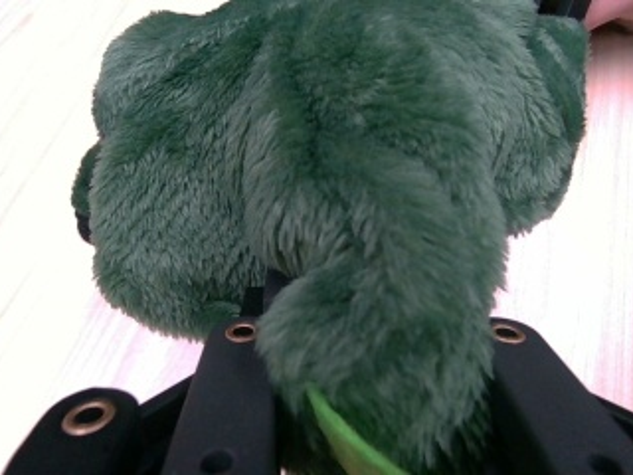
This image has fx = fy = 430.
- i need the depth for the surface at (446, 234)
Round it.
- approx. 7 centimeters
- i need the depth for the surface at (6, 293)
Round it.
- approx. 25 centimeters
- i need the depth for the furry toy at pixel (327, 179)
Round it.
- approx. 8 centimeters
